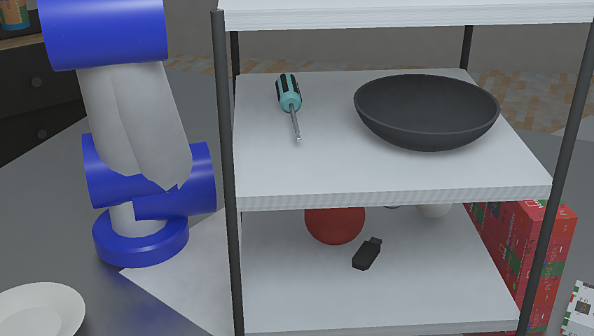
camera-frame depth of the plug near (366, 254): 0.629 m
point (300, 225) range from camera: 0.688 m
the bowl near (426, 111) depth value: 0.589 m
